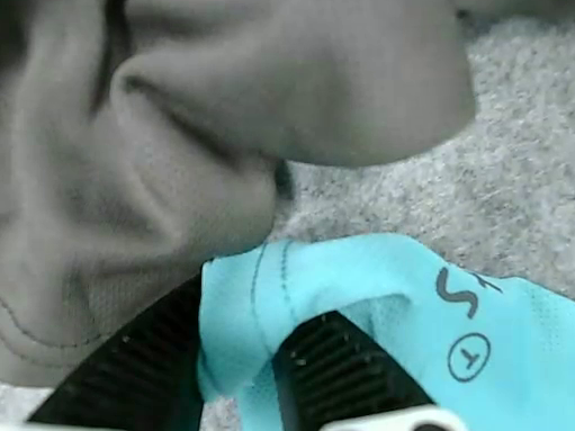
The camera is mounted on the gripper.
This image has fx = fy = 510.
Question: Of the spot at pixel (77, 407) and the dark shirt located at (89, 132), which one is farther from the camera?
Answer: dark shirt located at (89, 132)

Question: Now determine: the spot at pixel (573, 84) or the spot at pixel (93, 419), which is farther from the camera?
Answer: spot at pixel (573, 84)

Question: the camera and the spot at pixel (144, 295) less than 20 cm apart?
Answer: Yes

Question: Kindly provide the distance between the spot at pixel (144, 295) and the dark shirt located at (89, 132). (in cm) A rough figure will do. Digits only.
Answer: 4

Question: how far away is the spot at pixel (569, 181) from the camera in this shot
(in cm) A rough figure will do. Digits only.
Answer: 11

